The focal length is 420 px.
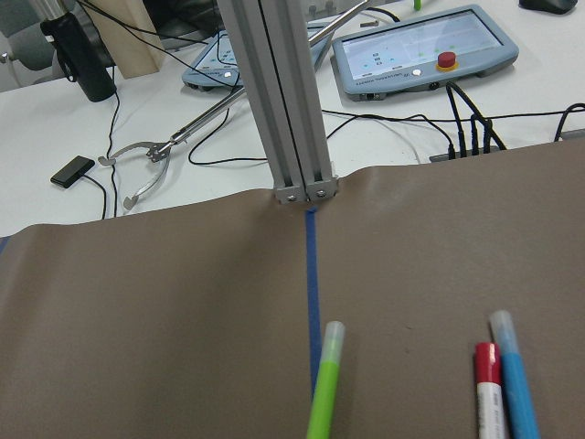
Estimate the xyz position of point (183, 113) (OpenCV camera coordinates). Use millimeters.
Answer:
(-225, -214, 868)

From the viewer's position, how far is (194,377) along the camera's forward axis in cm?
36.2

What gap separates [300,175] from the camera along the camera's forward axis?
44.2 cm

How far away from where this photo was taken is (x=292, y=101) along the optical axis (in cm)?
37.9

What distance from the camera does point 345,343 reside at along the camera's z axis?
35.4cm

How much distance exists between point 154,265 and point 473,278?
1.049 feet

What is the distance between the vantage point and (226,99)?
780 millimetres

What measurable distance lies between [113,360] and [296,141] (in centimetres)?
26.8

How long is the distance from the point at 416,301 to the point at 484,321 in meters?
0.055

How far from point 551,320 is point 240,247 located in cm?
28.8

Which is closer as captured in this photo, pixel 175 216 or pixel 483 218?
pixel 483 218

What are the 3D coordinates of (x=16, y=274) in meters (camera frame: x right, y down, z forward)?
(-0.324, 0.067, 0.494)

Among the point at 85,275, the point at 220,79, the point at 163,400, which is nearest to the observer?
the point at 163,400

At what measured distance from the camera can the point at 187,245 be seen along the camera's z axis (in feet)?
1.532

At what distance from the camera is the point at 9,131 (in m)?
0.988

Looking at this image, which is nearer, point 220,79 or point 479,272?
point 479,272

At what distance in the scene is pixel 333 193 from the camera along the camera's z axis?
46.1cm

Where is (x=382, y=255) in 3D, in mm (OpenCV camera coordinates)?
(86, 36, 404)

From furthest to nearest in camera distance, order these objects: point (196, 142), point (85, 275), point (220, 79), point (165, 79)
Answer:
point (165, 79)
point (220, 79)
point (196, 142)
point (85, 275)

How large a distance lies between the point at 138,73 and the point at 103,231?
25.69 inches

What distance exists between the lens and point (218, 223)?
479 mm

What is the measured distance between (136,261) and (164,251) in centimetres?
3.2

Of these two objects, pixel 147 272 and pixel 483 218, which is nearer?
pixel 483 218
